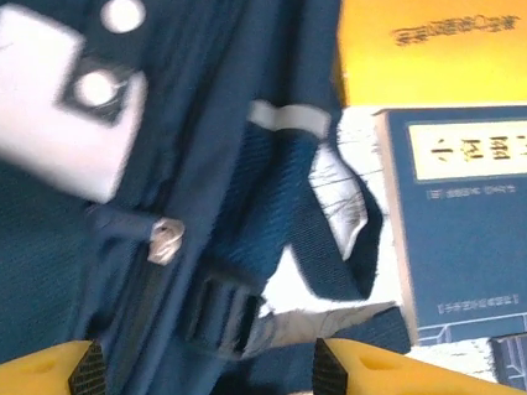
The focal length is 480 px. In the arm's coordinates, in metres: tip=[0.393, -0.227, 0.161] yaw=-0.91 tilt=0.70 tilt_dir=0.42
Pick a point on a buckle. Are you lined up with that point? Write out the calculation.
Buckle: pixel (222, 312)
Where the gripper would land if lowered straight down: (157, 329)
Gap right in the image ≈ 0.026 m
Gap up in the image ≈ 0.006 m
Image right, in the arm's axes = (cos(yaw), sin(yaw)) = (cos(-0.91), sin(-0.91)) = (0.614, -0.790)
Image up, in the arm's axes = (-sin(yaw), cos(yaw)) = (0.790, 0.614)
Move = gap right × image right + gap up × image up = 0.026 × (0.614, -0.790) + 0.006 × (0.790, 0.614) = (0.021, -0.017) m
New position = tip + move = (0.393, -0.227) + (0.021, -0.017) = (0.414, -0.244) m
Length of the move = √(0.021² + (-0.017)²) = 0.027 m
Lined up (within 0.02 m)? 0.027 ≥ 0.02, so no
